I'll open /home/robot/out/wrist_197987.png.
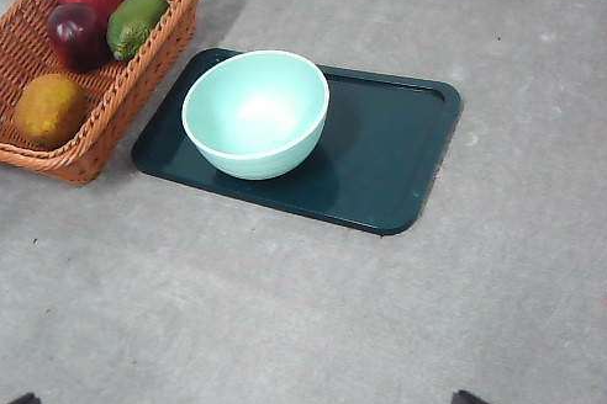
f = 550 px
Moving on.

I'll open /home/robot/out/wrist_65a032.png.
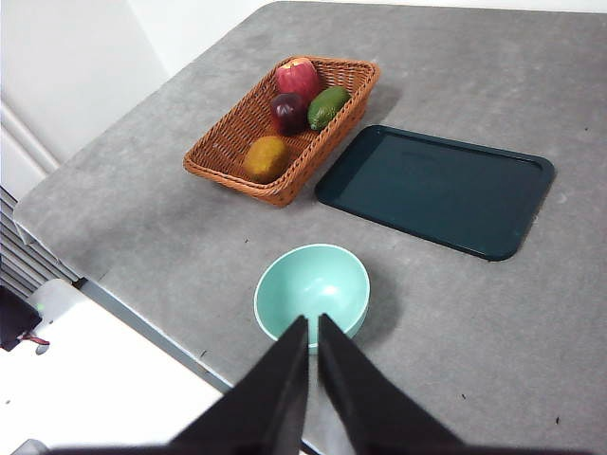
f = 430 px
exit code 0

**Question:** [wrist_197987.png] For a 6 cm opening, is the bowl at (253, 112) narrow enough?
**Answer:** nope

